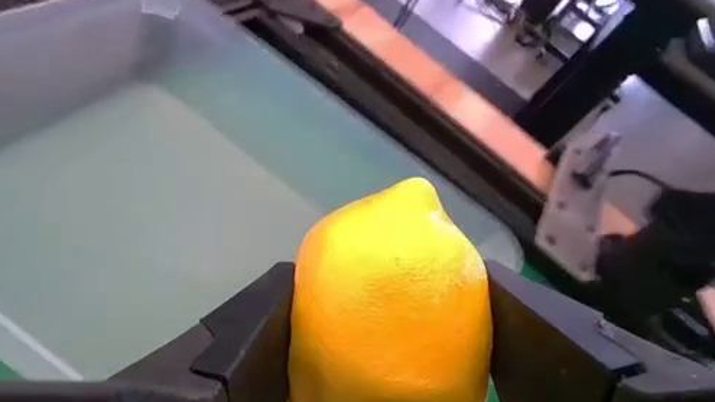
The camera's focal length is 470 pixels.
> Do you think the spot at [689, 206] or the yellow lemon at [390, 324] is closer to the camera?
The yellow lemon at [390, 324]
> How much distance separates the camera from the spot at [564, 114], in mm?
899 millimetres
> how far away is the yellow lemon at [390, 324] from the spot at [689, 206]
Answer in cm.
30.4 centimetres
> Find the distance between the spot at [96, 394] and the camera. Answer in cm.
3.4 centimetres
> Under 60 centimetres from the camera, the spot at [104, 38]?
Yes
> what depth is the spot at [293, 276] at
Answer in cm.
9.9 centimetres
